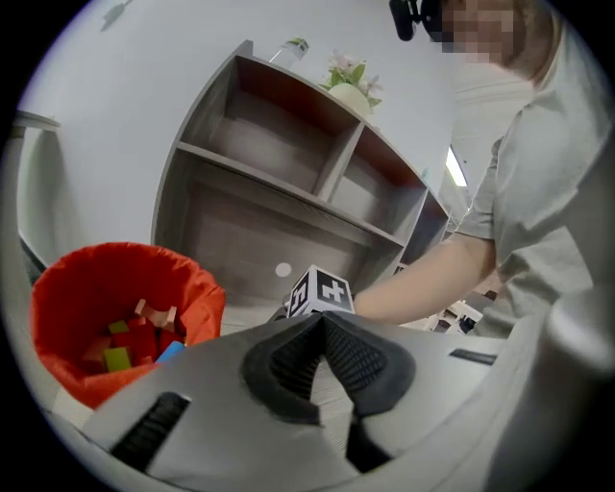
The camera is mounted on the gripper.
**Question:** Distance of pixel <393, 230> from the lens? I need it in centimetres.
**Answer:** 48.2cm

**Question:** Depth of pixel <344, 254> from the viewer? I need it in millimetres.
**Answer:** 511mm

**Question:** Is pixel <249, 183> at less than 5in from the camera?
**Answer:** no

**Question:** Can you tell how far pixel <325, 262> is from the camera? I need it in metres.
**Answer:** 0.495m

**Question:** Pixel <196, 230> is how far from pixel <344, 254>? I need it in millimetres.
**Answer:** 467mm

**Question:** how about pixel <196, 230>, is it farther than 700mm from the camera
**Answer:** no

